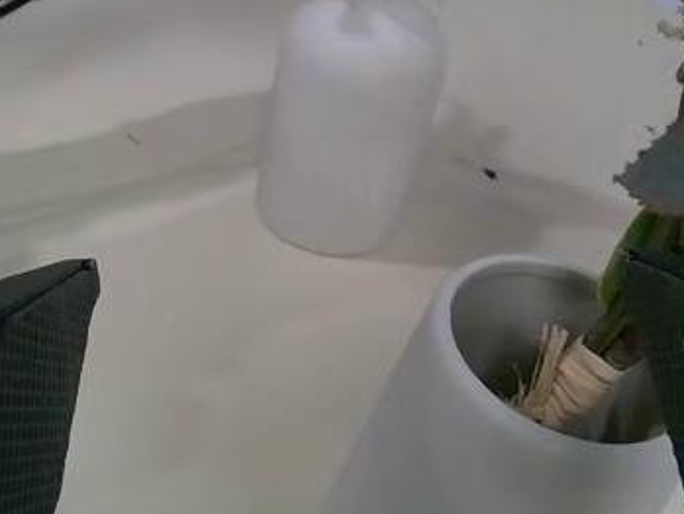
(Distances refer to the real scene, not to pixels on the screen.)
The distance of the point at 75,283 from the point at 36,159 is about 12.7 inches.
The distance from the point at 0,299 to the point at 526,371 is 5.7 inches.
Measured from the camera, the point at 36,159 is 15.1 inches away.
